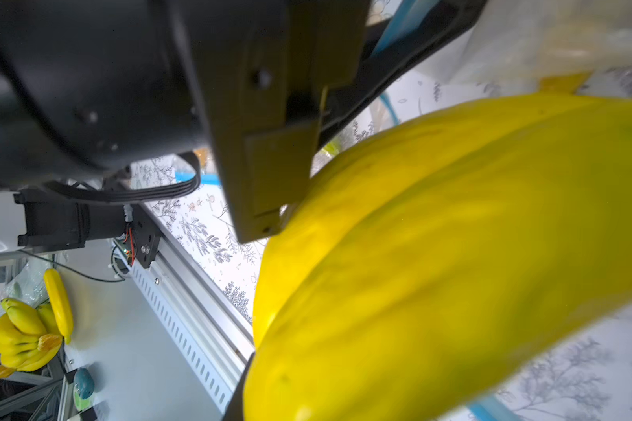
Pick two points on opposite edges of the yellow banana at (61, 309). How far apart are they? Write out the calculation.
True size ≈ 16.4 cm
Edges: (49, 268), (70, 337)
Size in the image = √((70 - 49)² + (337 - 268)²) = 72 px
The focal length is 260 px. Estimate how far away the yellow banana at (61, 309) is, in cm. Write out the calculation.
Distance = focal length · true size / size in the image = 260 · 16.4 / 72 = 59.2 cm
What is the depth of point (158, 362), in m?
0.41
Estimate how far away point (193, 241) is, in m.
0.35
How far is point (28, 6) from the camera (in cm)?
4.7
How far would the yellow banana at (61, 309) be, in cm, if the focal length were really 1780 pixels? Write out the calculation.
Distance = focal length · true size / size in the image = 1780 · 16.4 / 72 = 405.4 cm
